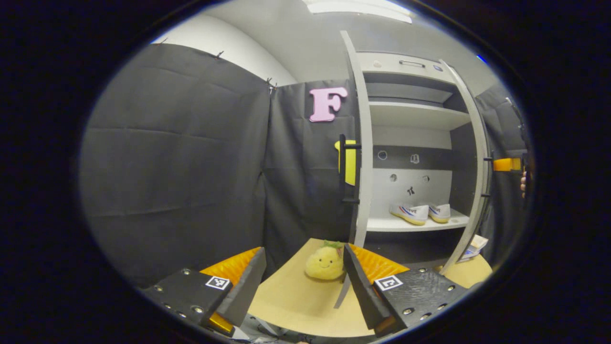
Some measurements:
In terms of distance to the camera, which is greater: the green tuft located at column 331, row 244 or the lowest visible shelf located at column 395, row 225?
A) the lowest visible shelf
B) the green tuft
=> B
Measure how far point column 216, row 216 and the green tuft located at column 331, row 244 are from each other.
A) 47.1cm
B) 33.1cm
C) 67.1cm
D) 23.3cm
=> C
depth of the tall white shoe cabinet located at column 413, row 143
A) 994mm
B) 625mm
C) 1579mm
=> B
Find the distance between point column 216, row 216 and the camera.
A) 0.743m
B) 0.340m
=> A
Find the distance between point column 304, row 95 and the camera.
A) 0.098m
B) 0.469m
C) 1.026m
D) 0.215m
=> C
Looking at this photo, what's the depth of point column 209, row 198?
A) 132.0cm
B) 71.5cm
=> B
